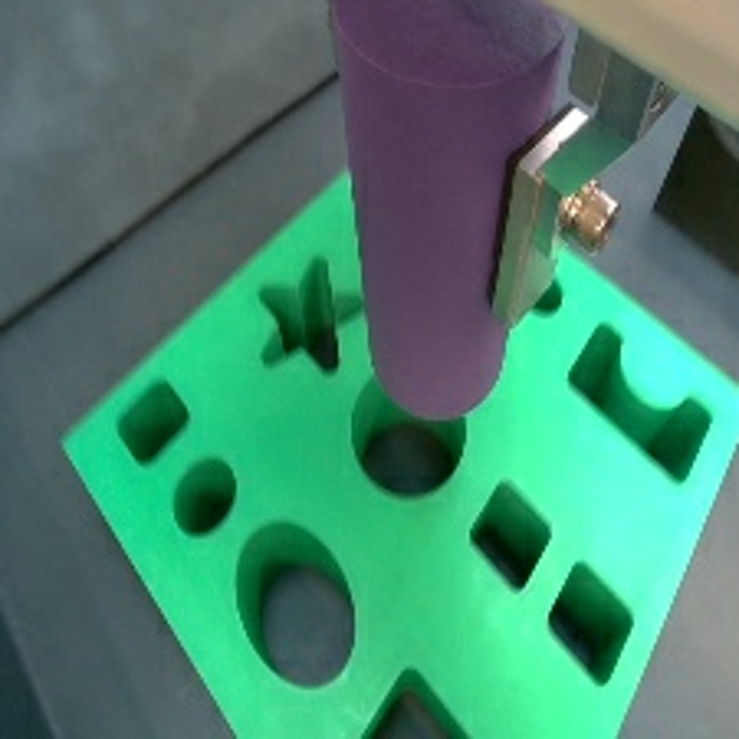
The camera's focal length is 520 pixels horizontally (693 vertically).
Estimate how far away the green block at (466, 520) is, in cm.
22.1
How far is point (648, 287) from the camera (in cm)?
33.9
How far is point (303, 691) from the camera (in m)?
0.188
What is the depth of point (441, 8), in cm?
10.7
